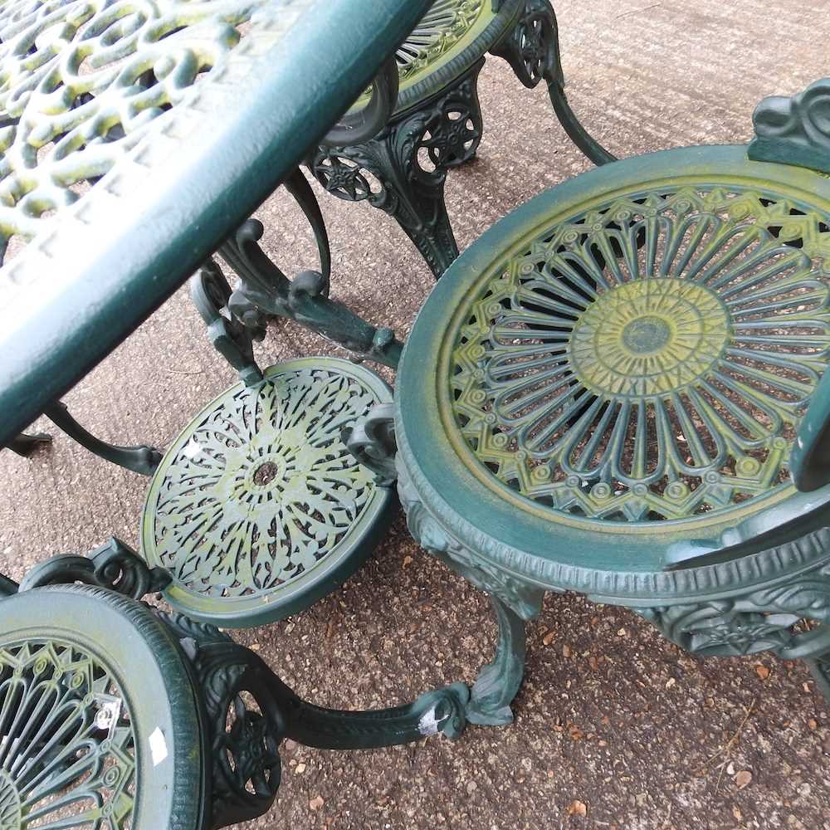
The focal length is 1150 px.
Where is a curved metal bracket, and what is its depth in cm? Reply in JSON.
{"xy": [100, 571], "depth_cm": 113.7}
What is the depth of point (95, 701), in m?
0.954
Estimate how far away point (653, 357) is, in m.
1.024
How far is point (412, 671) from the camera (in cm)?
127.6
